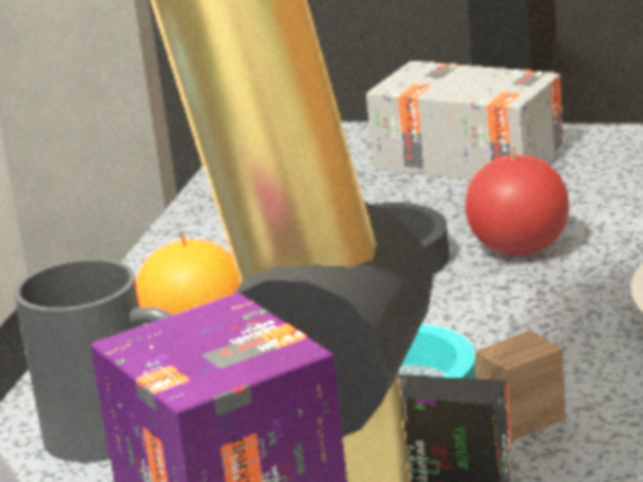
### What is the distance between the camera and the block seen at <526, 380>?
1081mm

### What depth would a depth sensor at the camera report for the mug seen at <69, 347>?
1088mm

### Point <279, 157> and point <54, 425>: which one is nearer to the camera?
point <279, 157>

